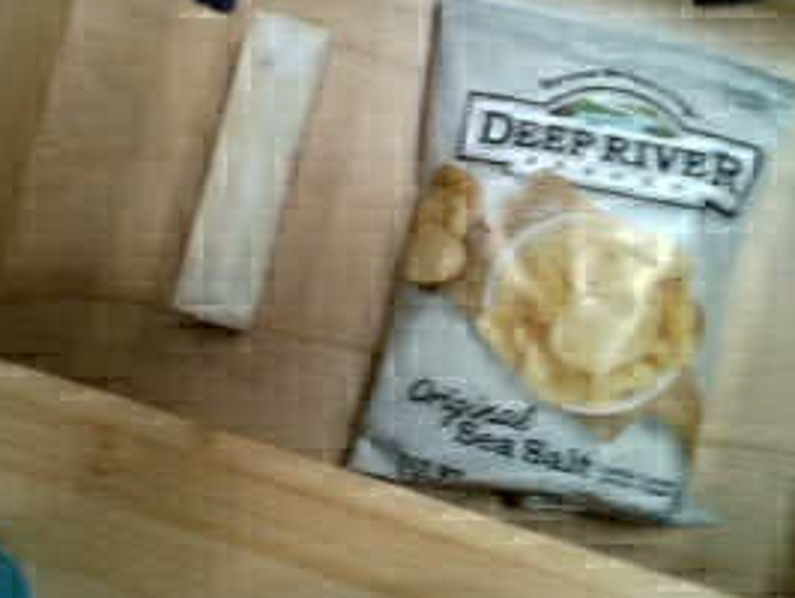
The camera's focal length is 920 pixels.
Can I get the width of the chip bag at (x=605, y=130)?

4.5 inches

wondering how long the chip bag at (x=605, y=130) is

6.8 inches

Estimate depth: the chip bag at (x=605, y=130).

13.1 inches

